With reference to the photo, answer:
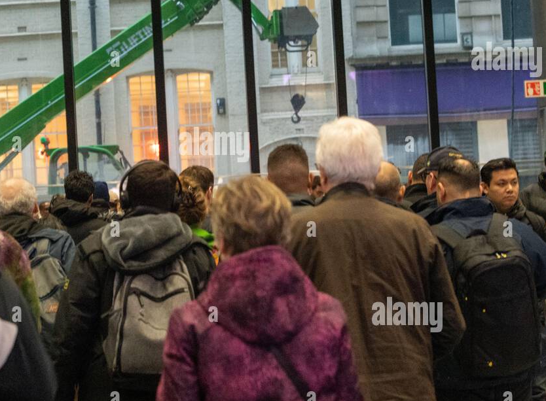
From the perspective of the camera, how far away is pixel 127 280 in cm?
333

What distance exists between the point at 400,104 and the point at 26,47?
4.20 meters

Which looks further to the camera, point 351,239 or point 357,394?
point 351,239

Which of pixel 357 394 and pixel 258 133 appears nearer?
pixel 357 394

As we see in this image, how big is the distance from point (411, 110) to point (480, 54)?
3.12 ft

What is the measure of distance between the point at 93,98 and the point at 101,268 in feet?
26.7

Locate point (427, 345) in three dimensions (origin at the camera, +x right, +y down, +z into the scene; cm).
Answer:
(47, 44, 316)

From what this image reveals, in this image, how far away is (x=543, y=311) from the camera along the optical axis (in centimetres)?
460

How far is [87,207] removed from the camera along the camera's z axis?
5598 mm

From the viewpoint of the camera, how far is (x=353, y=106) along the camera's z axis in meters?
11.4

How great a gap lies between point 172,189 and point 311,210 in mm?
585

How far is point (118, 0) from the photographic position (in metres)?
11.3

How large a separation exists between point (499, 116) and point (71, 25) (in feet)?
15.9

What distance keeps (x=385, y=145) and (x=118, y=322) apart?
328 inches

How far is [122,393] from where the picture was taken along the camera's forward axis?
340 centimetres

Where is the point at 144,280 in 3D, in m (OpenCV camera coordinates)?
(-0.42, 0.26, 3.34)

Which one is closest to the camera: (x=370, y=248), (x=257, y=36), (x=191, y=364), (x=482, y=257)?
(x=191, y=364)

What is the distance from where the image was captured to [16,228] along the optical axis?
461cm

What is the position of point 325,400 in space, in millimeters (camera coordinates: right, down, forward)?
(118, 455, 2360)

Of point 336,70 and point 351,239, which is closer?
point 351,239

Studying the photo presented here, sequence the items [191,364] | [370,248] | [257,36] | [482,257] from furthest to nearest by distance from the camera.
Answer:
1. [257,36]
2. [482,257]
3. [370,248]
4. [191,364]

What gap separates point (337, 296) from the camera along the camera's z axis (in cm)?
313

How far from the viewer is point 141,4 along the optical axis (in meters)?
11.3
